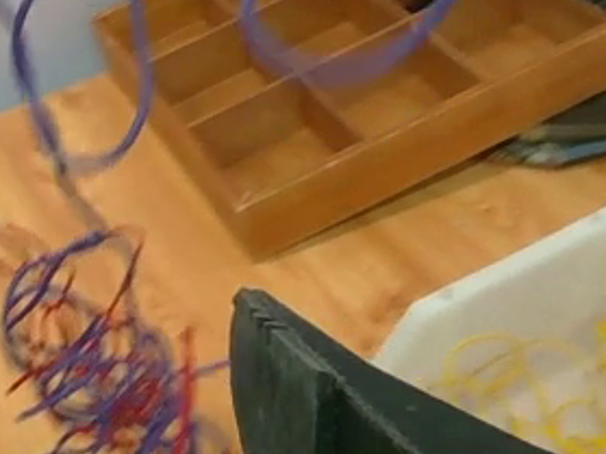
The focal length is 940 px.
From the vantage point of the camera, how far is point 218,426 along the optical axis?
505 millimetres

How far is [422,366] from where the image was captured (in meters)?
0.476

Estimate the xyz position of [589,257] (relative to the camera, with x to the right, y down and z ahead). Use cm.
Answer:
(13.3, 1.4, 50.4)

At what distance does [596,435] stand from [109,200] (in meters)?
0.320

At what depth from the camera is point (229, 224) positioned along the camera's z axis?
59.8cm

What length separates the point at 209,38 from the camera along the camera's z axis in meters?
0.682

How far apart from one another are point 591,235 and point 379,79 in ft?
0.727

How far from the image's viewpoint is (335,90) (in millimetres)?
659

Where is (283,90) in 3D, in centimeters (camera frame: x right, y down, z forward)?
(-1.5, -9.1, 63.6)

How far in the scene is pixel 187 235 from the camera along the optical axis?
0.609m

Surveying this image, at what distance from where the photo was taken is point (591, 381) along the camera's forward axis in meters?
0.519

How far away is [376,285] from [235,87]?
0.205 m

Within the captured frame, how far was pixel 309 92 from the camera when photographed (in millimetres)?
625

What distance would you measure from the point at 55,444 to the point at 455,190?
11.80 inches

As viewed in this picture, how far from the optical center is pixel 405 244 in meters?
0.600

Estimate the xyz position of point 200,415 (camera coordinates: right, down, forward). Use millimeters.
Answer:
(-55, 101, 509)

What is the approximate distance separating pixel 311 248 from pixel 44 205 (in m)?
0.186
